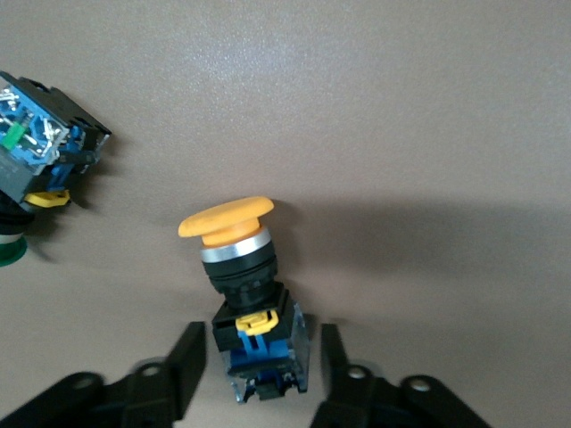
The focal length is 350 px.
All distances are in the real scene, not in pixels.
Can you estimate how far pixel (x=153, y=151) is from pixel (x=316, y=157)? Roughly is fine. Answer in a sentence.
A string stretched from pixel (x=316, y=157) to pixel (x=153, y=151) would measure 7 cm.

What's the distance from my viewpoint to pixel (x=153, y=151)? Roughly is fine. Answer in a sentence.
The depth of pixel (x=153, y=151) is 16 cm.

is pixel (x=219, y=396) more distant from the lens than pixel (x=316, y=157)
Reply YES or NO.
YES.

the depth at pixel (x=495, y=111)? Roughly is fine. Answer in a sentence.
Pixel (x=495, y=111) sits 14 cm from the camera.

